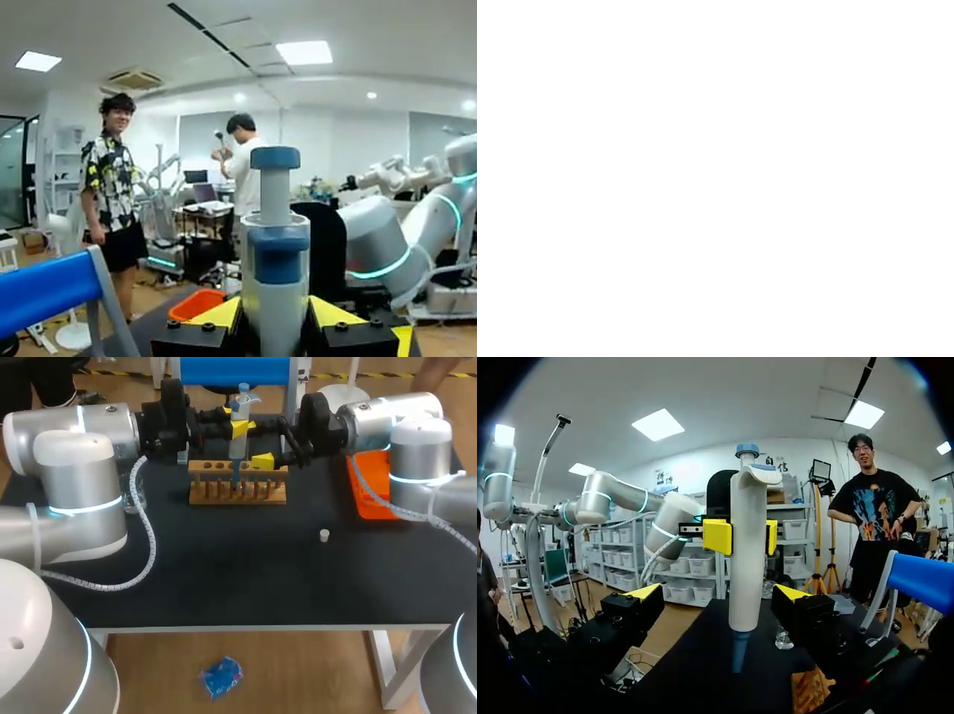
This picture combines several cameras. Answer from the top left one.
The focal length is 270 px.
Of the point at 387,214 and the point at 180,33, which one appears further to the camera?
the point at 180,33

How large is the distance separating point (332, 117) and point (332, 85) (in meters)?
1.27

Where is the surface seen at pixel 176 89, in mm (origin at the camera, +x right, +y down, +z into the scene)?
(-1121, -1601, 4499)

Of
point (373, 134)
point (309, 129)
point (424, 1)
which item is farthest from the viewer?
point (309, 129)

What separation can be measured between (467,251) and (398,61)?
2422mm

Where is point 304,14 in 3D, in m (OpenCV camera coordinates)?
(0.561, -1.561, 2.094)

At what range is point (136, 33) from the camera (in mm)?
2431

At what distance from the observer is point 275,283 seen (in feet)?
0.27

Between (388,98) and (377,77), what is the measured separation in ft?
2.98

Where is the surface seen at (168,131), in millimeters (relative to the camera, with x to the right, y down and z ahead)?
(-1724, -1154, 6297)

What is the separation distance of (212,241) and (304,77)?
2.67 meters

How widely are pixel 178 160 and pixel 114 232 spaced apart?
2416 mm

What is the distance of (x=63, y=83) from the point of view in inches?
139.73

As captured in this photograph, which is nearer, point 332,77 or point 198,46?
point 198,46

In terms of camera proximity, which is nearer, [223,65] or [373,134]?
[223,65]

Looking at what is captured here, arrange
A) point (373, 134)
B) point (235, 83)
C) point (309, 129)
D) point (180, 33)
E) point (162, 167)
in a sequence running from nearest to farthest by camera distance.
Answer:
point (180, 33) → point (162, 167) → point (235, 83) → point (373, 134) → point (309, 129)

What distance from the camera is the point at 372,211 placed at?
328mm

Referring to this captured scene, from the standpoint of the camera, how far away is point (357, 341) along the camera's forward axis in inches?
2.49

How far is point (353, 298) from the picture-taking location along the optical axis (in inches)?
7.17

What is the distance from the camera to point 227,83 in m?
4.15

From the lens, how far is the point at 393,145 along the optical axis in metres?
4.50

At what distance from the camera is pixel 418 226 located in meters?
0.35

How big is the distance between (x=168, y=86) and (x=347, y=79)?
300.4 centimetres
